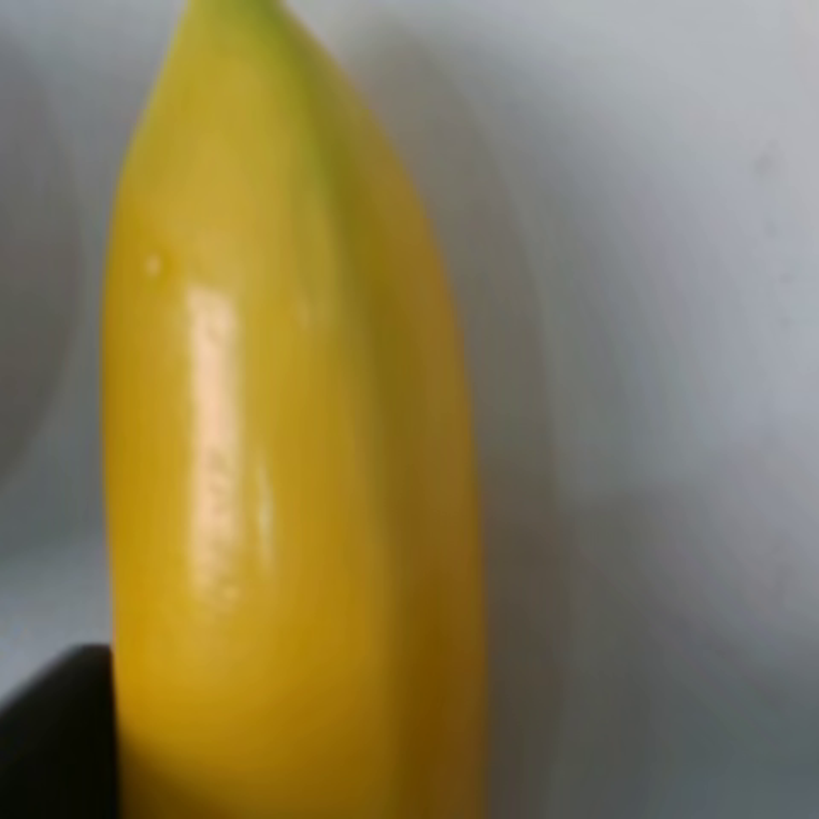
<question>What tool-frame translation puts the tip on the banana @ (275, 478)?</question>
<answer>The banana @ (275, 478) is 2.0 cm to the left, 3.8 cm up and 2.5 cm back.</answer>
